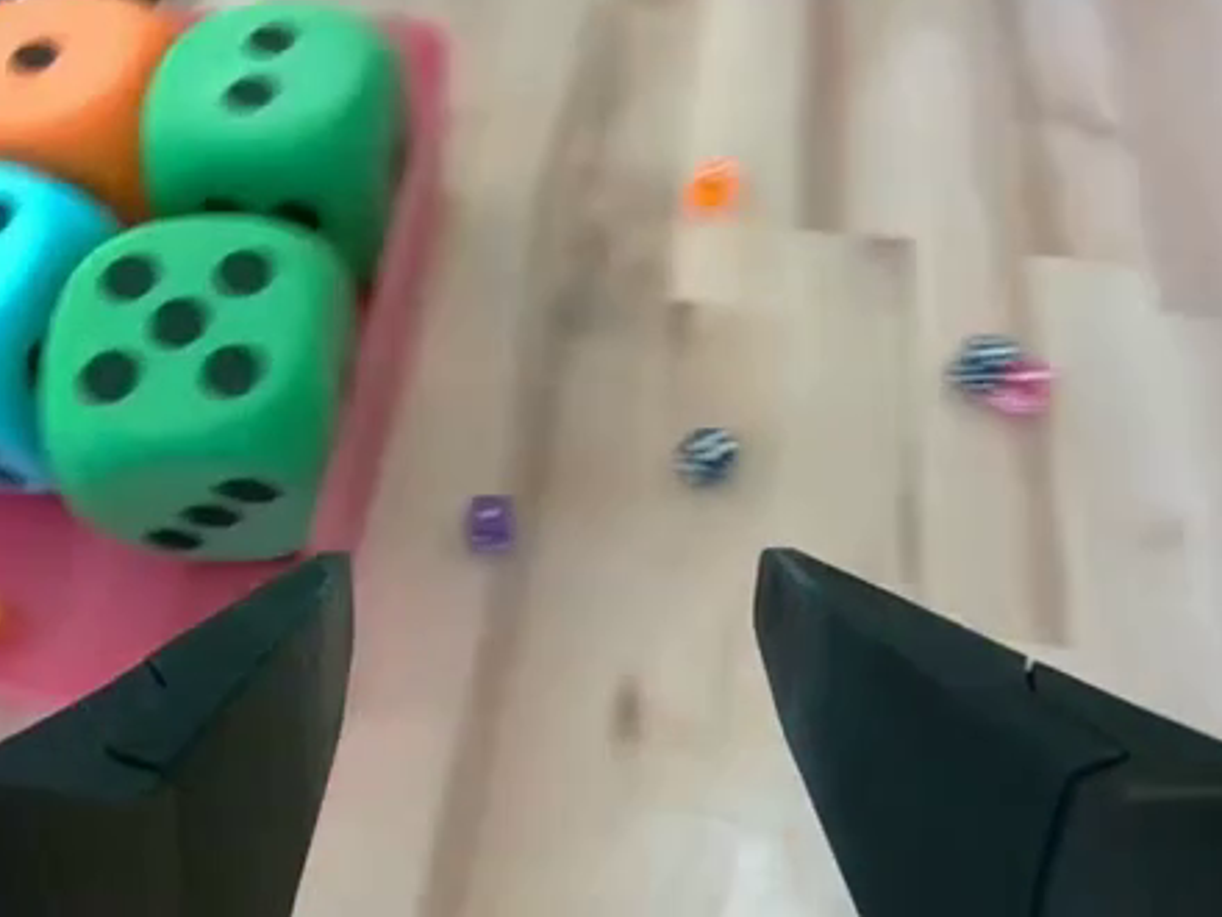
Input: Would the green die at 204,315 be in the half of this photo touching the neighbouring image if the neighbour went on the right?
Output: No.
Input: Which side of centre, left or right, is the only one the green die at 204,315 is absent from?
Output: Right.
